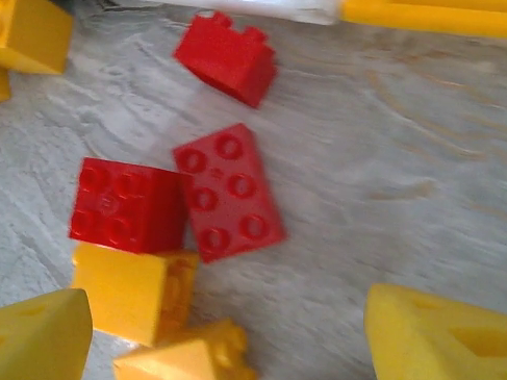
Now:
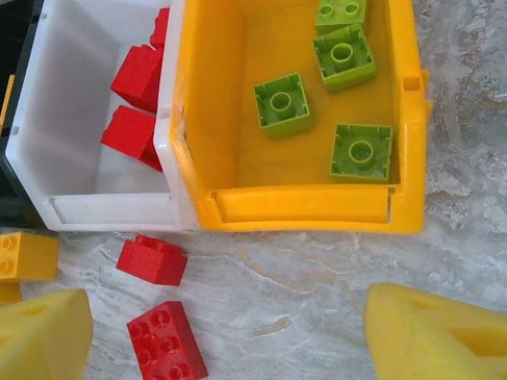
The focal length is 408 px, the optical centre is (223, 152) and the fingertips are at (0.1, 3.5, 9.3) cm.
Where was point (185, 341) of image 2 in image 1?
[261, 186]
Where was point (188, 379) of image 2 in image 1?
[267, 238]
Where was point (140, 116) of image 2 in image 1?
out of view
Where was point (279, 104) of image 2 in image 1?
out of view
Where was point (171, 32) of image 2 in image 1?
out of view
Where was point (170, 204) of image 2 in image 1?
out of view
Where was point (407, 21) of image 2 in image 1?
out of view
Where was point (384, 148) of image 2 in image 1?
out of view
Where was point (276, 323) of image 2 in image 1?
[411, 187]
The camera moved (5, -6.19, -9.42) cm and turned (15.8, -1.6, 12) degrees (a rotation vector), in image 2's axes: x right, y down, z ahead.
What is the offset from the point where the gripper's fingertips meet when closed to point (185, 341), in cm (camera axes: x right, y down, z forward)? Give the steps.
Match in image 1: (261, 186)
Lens distortion: small
With the camera's turn undone = (261, 186) rotated by (-15.8, 1.6, -12) degrees = (294, 294)
Parallax in x = 294 - 185 = 109 px
Pixels from centre = 294 - 223 = 71 px
Depth = (focal length × move right - pixels from centre × move ahead) / parallax = (408 × 5 - 71 × (-9.42)) / 109 = (2040 - (-668.82)) / 109 = 2708.82 / 109 = 24.9 cm
Right of the camera = (x - centre x) × depth / focal length = (185 - 223) × 24.9 / 408 = -2.3 cm
Down from the camera = (y - centre y) × depth / focal length = (341 - 152) × 24.9 / 408 = 11.5 cm
Offset = (right, down, depth) - fingertips = (-2.3, 11.5, 24.9) - (0.1, 3.5, 9.3) = (-2.4, 8.0, 15.6) cm
Between the fingers? no
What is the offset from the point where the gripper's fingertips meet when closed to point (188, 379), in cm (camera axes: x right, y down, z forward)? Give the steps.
Match in image 1: (267, 238)
Lens distortion: small
With the camera's turn undone = (267, 238) rotated by (-15.8, 1.6, -12) degrees = (315, 352)
Parallax in x = 315 - 188 = 127 px
Pixels from centre = 315 - 223 = 92 px
Depth = (focal length × move right - pixels from centre × move ahead) / parallax = (408 × 5 - 92 × (-9.42)) / 127 = (2040 - (-866.64)) / 127 = 2906.64 / 127 = 22.9 cm
Right of the camera ≈ -1.9 cm
Down from the camera ≈ 12.9 cm
Offset = (right, down, depth) - fingertips = (-1.9, 12.9, 22.9) - (0.1, 3.5, 9.3) = (-2.0, 9.4, 13.6) cm
Between the fingers? no
